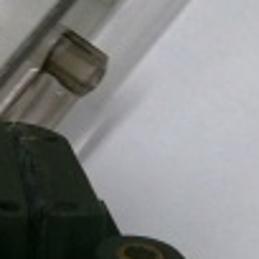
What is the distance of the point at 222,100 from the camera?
13.8 centimetres

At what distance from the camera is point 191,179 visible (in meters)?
0.13

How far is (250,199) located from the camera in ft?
0.43

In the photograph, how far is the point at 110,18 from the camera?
0.464 ft

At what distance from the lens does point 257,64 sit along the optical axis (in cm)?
14.2

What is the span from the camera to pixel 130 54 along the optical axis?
139mm

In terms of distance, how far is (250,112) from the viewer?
138 mm
